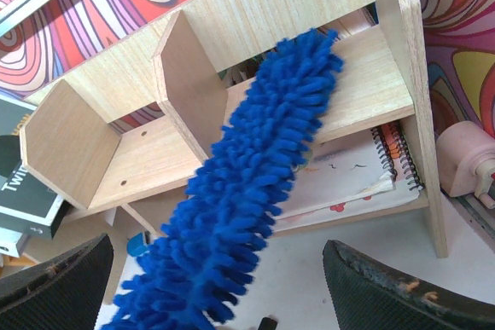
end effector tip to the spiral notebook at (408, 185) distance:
289 millimeters
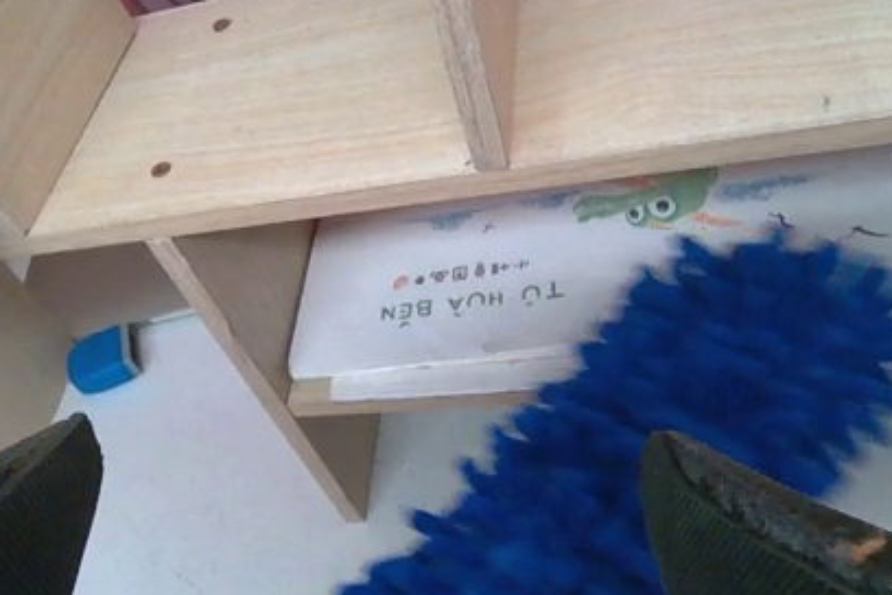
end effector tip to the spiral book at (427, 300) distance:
256 millimeters
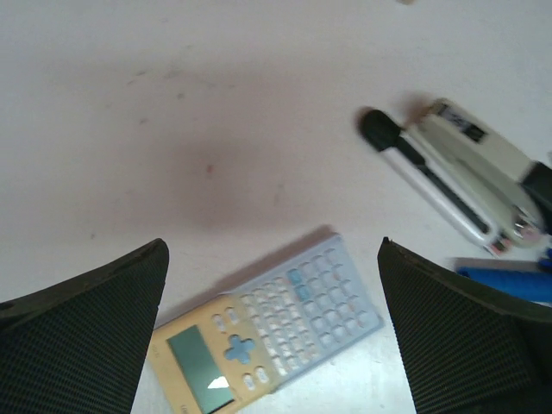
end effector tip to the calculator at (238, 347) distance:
121 millimeters
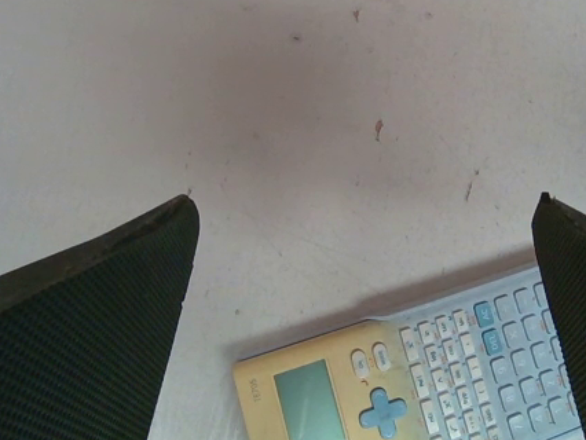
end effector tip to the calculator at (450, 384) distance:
137 millimeters
